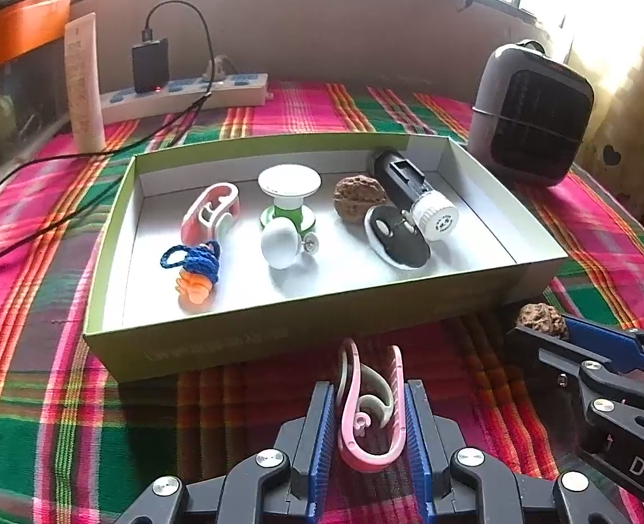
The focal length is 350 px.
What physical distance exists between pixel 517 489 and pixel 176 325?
0.115m

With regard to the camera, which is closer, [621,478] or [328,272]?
[621,478]

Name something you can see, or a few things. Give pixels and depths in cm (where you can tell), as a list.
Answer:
- tray [312,315]: 13.1 cm
- plaid tablecloth [31,427]
- pink clip [371,416]: 11.4 cm

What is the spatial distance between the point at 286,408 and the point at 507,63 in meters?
0.305

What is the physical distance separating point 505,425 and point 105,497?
17.4 cm

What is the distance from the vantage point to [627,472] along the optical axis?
50 mm

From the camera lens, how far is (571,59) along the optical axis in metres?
0.475

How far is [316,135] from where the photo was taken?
0.766 feet

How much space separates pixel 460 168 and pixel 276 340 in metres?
0.201

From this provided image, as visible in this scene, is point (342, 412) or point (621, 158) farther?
point (621, 158)

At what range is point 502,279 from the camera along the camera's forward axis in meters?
0.156

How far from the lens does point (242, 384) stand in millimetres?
134

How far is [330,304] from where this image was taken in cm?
12.9

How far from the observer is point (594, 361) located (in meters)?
0.093

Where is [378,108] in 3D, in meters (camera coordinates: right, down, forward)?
(0.067, -0.201, 0.415)

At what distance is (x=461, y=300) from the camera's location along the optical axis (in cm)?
15.8

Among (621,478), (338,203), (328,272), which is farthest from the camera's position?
(338,203)

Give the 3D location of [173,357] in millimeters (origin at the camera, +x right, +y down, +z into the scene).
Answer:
(-61, 36, 127)
